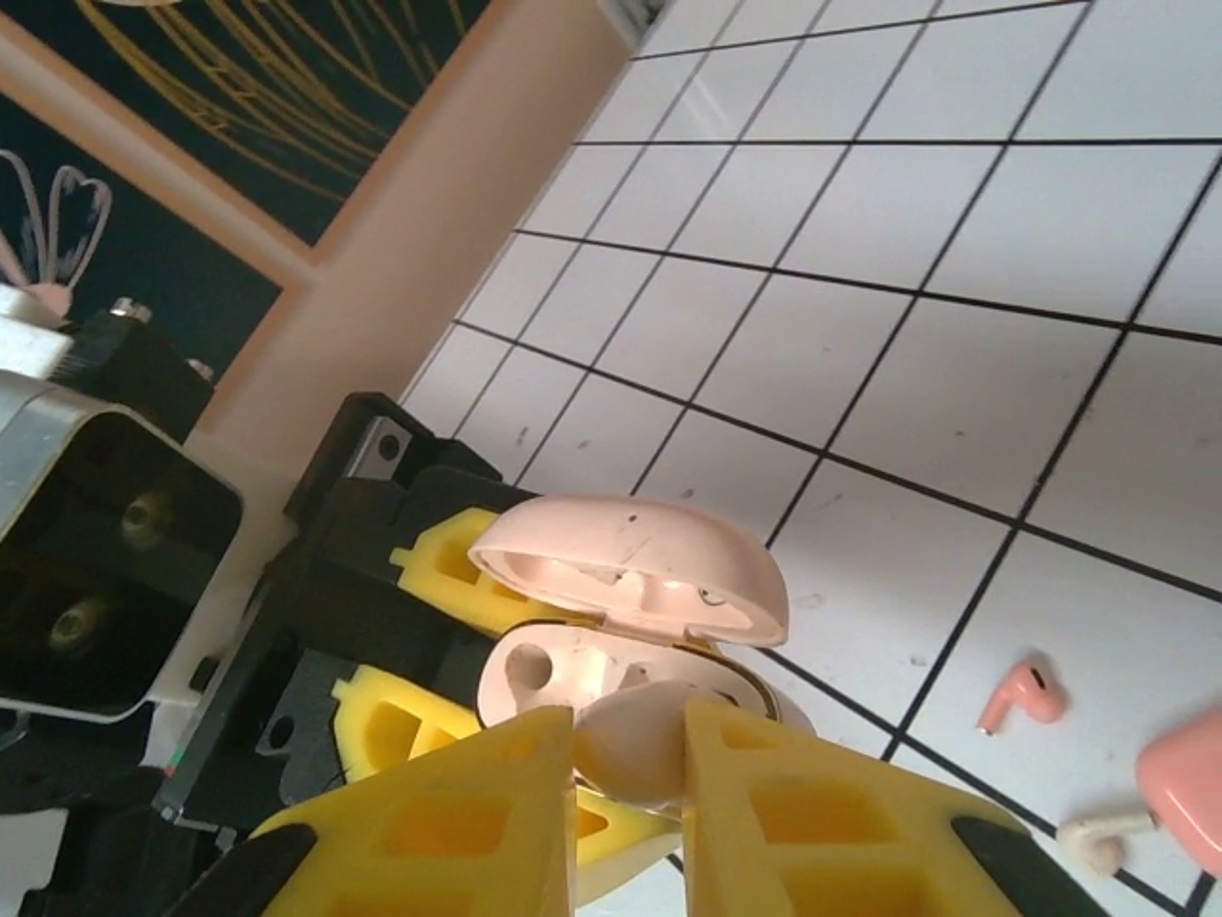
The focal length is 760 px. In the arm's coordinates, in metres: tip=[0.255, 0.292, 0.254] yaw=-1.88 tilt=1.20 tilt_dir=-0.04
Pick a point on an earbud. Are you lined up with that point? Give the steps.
Earbud: pixel (631, 742)
Going straight down, the gripper lands at: (627, 744)
Offset right in the picture ~ 0.005 m
Offset up in the picture ~ -0.002 m
Picture right, in the arm's axes = (cos(yaw), sin(yaw)) = (cos(-1.88), sin(-1.88)) = (-0.304, -0.953)
Picture up, in the arm's axes = (-sin(yaw), cos(yaw)) = (0.953, -0.304)
Move = offset right * picture right + offset up * picture up = 0.005 * (-0.304, -0.953) + (-0.002) * (0.953, -0.304) = (-0.003, -0.004) m
New position = tip + move = (0.255, 0.292) + (-0.003, -0.004) = (0.252, 0.288) m
Length of the move = sqrt((-0.003)**2 + (-0.004)**2) = 0.005 m
Lined up (within 0.02 m)? 0.005 < 0.02, so yes
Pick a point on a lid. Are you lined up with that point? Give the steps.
Lid: pixel (631, 564)
Going straight down, the gripper lands at: (627, 744)
Offset right in the picture ~ 0.006 m
Offset up in the picture ~ 0.021 m
Picture right, in the arm's axes = (cos(yaw), sin(yaw)) = (cos(-1.88), sin(-1.88)) = (-0.304, -0.953)
Picture up, in the arm's axes = (-sin(yaw), cos(yaw)) = (0.953, -0.304)
Move = offset right * picture right + offset up * picture up = 0.006 * (-0.304, -0.953) + 0.021 * (0.953, -0.304) = (0.018, -0.012) m
New position = tip + move = (0.255, 0.292) + (0.018, -0.012) = (0.273, 0.280) m
Length of the move = sqrt(0.018**2 + (-0.012)**2) = 0.022 m
Lined up (within 0.02 m)? 0.022 >= 0.02, so no
